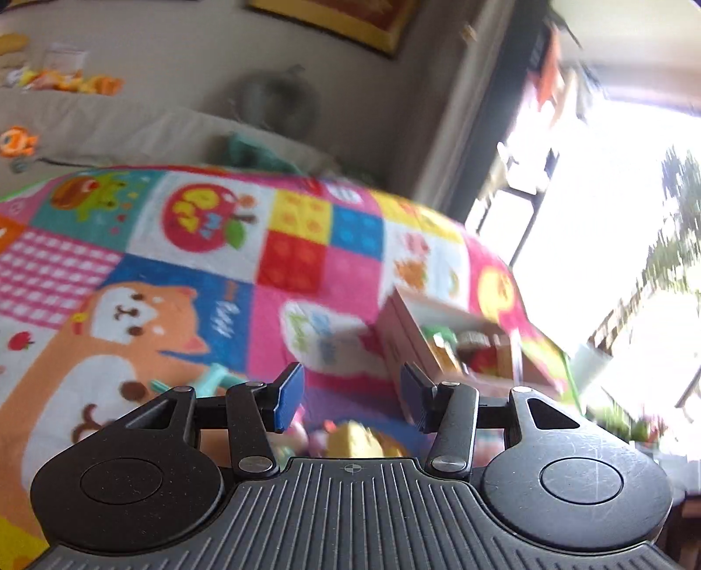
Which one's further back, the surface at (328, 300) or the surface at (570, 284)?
surface at (570, 284)
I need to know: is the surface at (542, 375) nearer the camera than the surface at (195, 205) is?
yes
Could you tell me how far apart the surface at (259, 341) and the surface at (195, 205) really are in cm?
25.4
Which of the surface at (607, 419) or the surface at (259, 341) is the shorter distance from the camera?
surface at (259, 341)
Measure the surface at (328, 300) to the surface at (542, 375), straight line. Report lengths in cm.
32.6
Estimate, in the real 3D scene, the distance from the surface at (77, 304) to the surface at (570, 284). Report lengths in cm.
277.2
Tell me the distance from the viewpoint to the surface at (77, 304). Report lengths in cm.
25.7
